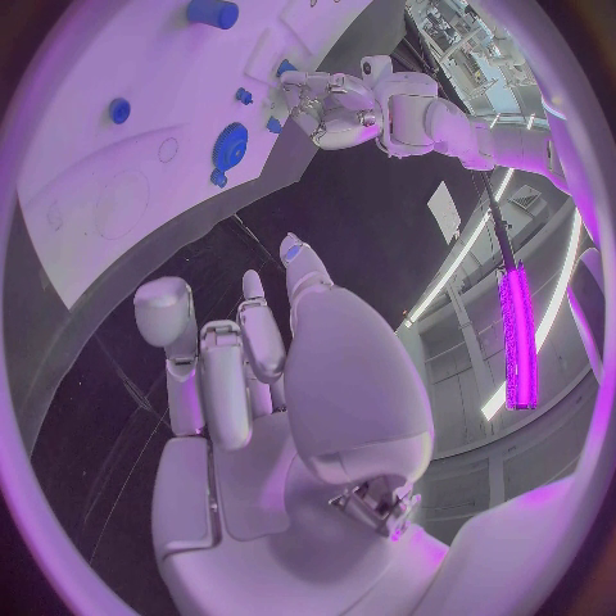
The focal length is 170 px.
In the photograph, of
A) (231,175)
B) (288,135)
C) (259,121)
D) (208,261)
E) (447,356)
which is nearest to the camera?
(259,121)

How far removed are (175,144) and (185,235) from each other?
14.7 centimetres

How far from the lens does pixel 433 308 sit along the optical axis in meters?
2.28

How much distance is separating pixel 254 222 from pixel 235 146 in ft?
2.84

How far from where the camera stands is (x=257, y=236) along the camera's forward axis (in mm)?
1015

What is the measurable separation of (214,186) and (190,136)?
0.11 meters

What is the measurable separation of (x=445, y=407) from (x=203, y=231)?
2.86 metres

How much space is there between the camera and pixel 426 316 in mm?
2423

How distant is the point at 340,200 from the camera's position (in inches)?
34.48

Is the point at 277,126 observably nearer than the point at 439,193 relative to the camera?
Yes

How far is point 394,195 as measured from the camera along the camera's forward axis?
32.29 inches

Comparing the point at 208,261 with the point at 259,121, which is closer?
the point at 259,121

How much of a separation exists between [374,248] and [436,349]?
2.19 m

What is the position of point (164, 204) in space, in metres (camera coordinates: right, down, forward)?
(-0.168, -0.102, 0.160)

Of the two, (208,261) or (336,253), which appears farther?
(336,253)

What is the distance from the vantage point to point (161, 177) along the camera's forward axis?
129mm

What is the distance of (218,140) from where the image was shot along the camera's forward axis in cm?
16.6

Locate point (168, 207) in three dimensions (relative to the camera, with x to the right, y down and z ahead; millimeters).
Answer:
(-169, -103, 168)

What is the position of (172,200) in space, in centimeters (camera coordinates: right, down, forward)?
(-16.4, -10.9, 16.8)

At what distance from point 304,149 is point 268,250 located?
0.63 metres

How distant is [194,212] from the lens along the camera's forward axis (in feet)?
0.76

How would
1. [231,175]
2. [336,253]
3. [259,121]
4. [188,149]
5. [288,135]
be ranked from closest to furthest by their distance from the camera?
[188,149] → [259,121] → [231,175] → [288,135] → [336,253]

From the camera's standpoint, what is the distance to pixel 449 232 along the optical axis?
0.85 metres
